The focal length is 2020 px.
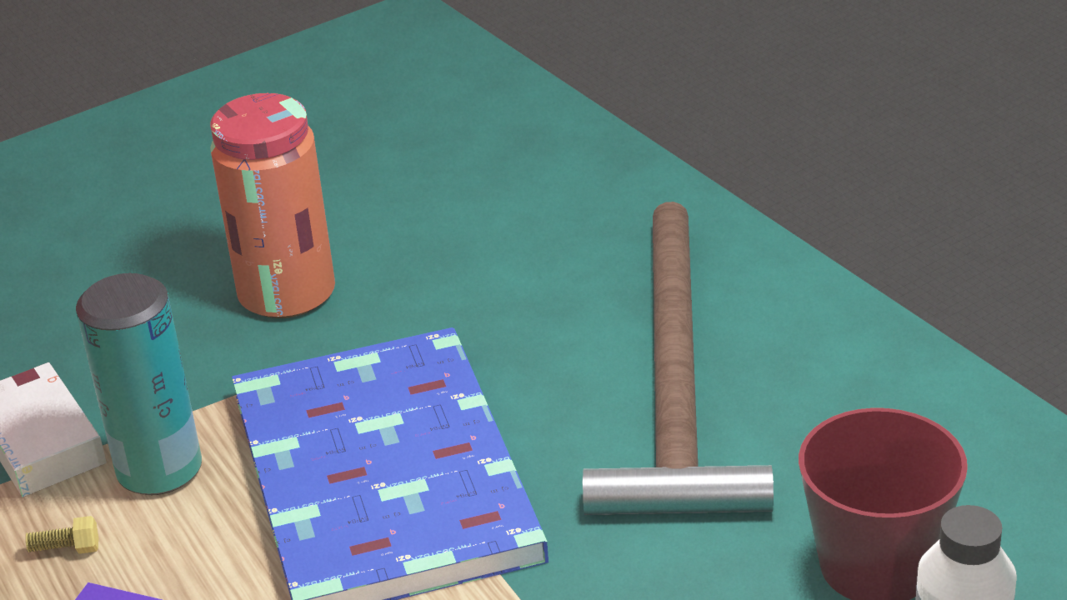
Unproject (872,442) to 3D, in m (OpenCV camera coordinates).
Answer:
(0.191, 0.080, 1.139)

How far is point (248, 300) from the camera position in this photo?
1.360m

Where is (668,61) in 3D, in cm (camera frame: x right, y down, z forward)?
(22.3, -39.4, 333.0)

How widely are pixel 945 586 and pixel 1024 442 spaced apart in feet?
0.761

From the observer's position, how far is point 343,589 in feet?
3.698

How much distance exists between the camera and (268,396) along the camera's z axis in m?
1.271

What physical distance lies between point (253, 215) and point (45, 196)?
27.1 cm

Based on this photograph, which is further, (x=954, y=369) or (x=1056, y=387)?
(x=1056, y=387)

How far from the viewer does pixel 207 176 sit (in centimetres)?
151.8

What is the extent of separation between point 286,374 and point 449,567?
0.209 m

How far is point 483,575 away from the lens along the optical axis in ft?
3.783

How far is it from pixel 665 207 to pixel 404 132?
0.251 m

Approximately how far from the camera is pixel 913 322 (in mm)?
1322

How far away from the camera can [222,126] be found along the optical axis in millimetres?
1297

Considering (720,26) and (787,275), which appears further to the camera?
(720,26)

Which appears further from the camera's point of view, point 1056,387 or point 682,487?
point 1056,387

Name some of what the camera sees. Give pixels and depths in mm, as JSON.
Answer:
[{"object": "jar", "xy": [272, 205], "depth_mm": 1306}, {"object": "book", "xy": [386, 472], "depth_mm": 1205}]

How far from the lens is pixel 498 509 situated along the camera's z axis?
46.18 inches
